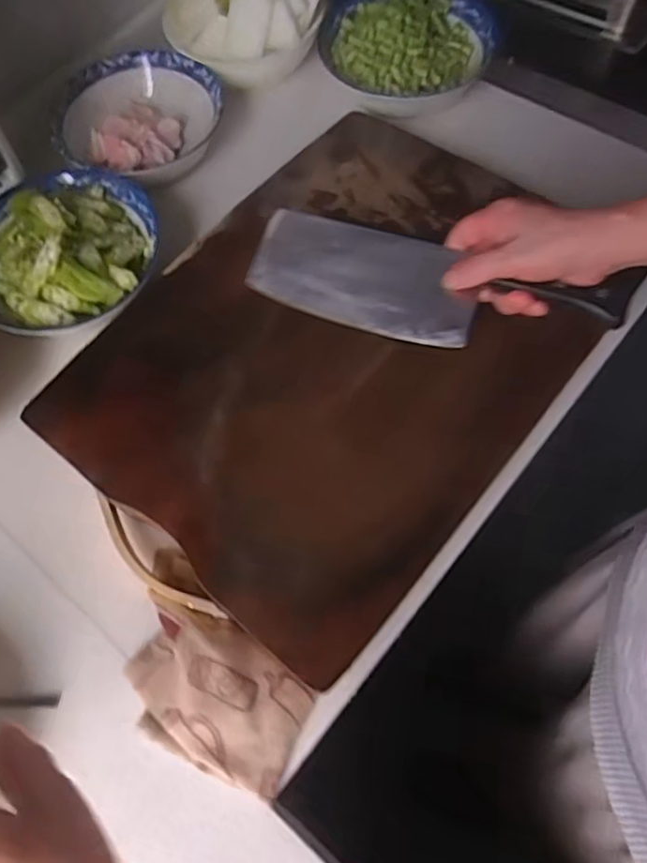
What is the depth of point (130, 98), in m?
0.63
